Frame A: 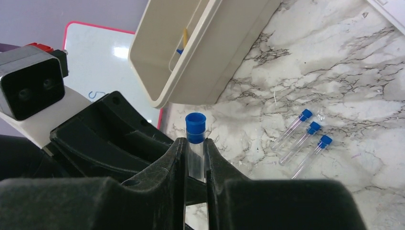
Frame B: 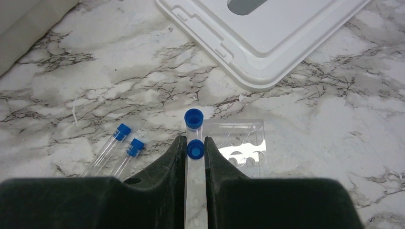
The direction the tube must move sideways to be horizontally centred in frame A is left.
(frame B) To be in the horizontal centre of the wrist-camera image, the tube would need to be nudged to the right.
